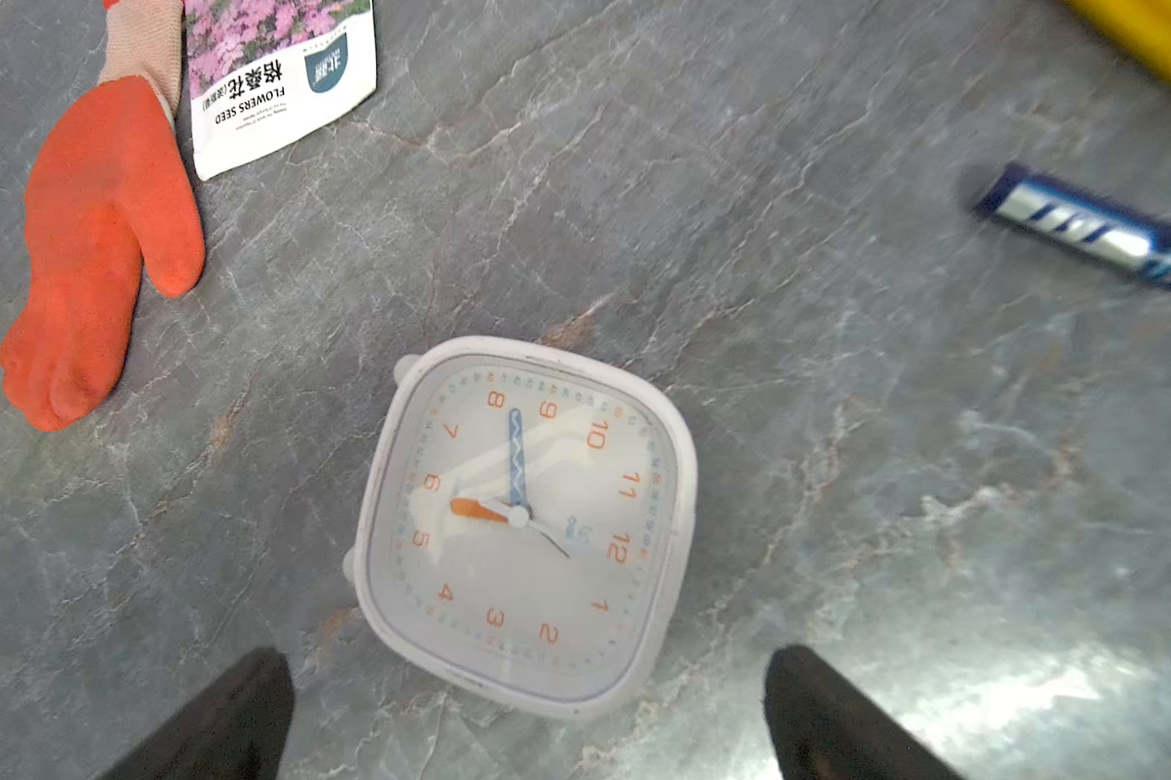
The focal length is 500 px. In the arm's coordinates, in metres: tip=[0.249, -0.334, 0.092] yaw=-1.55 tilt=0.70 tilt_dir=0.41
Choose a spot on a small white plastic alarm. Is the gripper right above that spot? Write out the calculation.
Small white plastic alarm: at (515, 564)
Spot straight below the gripper: (567, 616)
Gap right in the image ≈ -0.014 m
Gap up in the image ≈ 0.012 m
Image right, in the arm's axes = (cos(yaw), sin(yaw)) = (cos(-1.55), sin(-1.55)) = (0.021, -1.000)
Image up, in the arm's axes = (-sin(yaw), cos(yaw)) = (1.000, 0.021)
Move = gap right × image right + gap up × image up = -0.014 × (0.021, -1.000) + 0.012 × (1.000, 0.021) = (0.012, 0.014) m
Target = tip + move = (0.249, -0.334) + (0.012, 0.014) = (0.261, -0.320) m
Length of the move = √(0.012² + 0.014²) = 0.018 m
Lined up (within 0.02 m)? 0.018 < 0.02, so yes
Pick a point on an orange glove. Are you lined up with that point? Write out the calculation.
Orange glove: at (107, 191)
Spot straight below the gripper: (567, 616)
Gap right in the image ≈ -0.241 m
Gap up in the image ≈ 0.171 m
Image right, in the arm's axes = (cos(yaw), sin(yaw)) = (cos(-1.55), sin(-1.55)) = (0.021, -1.000)
Image up, in the arm's axes = (-sin(yaw), cos(yaw)) = (1.000, 0.021)
Move = gap right × image right + gap up × image up = -0.241 × (0.021, -1.000) + 0.171 × (1.000, 0.021) = (0.166, 0.245) m
Target = tip + move = (0.249, -0.334) + (0.166, 0.245) = (0.415, -0.089) m
Length of the move = √(0.166² + 0.245²) = 0.296 m
Lined up (within 0.02 m)? 0.296 ≥ 0.02, so no
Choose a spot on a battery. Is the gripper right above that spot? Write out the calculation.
Battery: at (1111, 232)
Spot straight below the gripper: (567, 616)
Gap right in the image ≈ 0.140 m
Gap up in the image ≈ 0.091 m
Image right, in the arm's axes = (cos(yaw), sin(yaw)) = (cos(-1.55), sin(-1.55)) = (0.021, -1.000)
Image up, in the arm's axes = (-sin(yaw), cos(yaw)) = (1.000, 0.021)
Move = gap right × image right + gap up × image up = 0.140 × (0.021, -1.000) + 0.091 × (1.000, 0.021) = (0.094, -0.138) m
Target = tip + move = (0.249, -0.334) + (0.094, -0.138) = (0.343, -0.472) m
Length of the move = √(0.094² + (-0.138)²) = 0.167 m
Lined up (within 0.02 m)? 0.167 ≥ 0.02, so no
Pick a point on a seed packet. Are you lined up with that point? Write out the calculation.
Seed packet: at (276, 5)
Spot straight below the gripper: (567, 616)
Gap right in the image ≈ -0.148 m
Gap up in the image ≈ 0.252 m
Image right, in the arm's axes = (cos(yaw), sin(yaw)) = (cos(-1.55), sin(-1.55)) = (0.021, -1.000)
Image up, in the arm's axes = (-sin(yaw), cos(yaw)) = (1.000, 0.021)
Move = gap right × image right + gap up × image up = -0.148 × (0.021, -1.000) + 0.252 × (1.000, 0.021) = (0.249, 0.153) m
Target = tip + move = (0.249, -0.334) + (0.249, 0.153) = (0.498, -0.181) m
Length of the move = √(0.249² + 0.153²) = 0.292 m
Lined up (within 0.02 m)? 0.292 ≥ 0.02, so no
